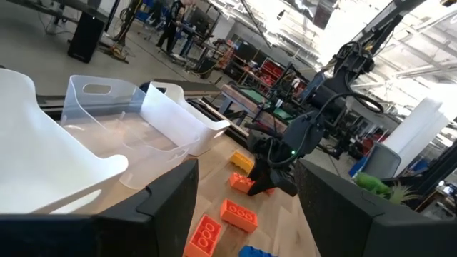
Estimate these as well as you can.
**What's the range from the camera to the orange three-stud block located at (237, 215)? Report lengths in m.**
0.384 metres

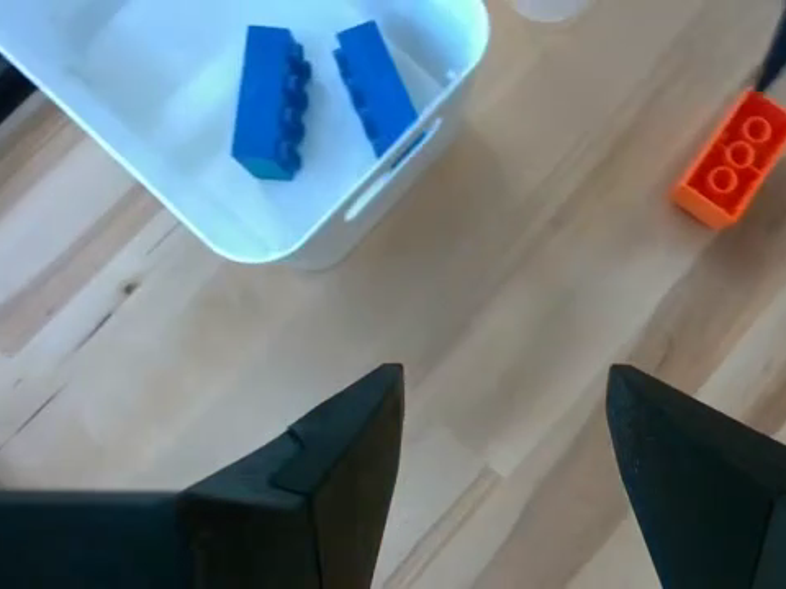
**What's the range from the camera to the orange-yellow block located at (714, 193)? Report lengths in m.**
0.259 metres

